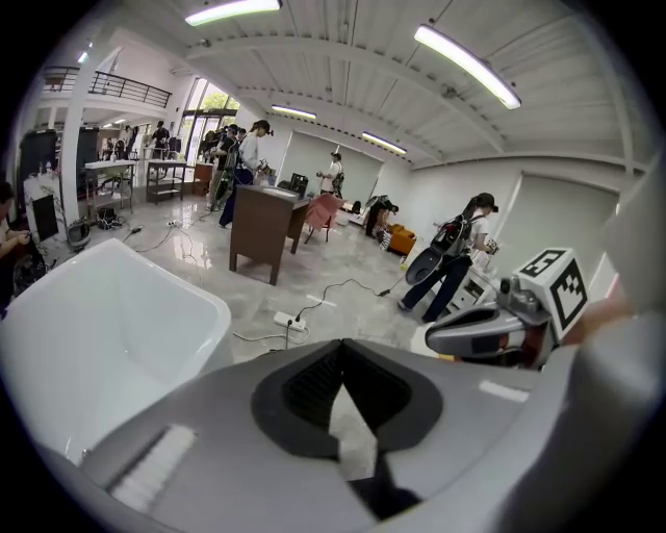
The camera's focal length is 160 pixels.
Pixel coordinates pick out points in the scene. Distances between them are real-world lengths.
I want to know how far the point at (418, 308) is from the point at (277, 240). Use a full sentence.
As the crow flies, the point at (418, 308) to the point at (277, 240) is 1.81 m.
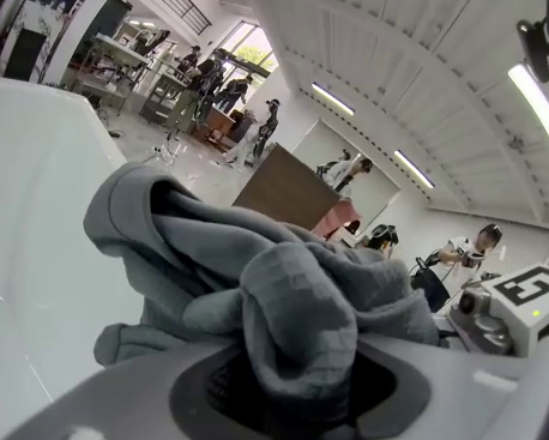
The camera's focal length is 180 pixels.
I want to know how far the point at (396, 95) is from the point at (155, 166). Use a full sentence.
As the crow flies, the point at (396, 95) to the point at (155, 166) is 3.53 m.
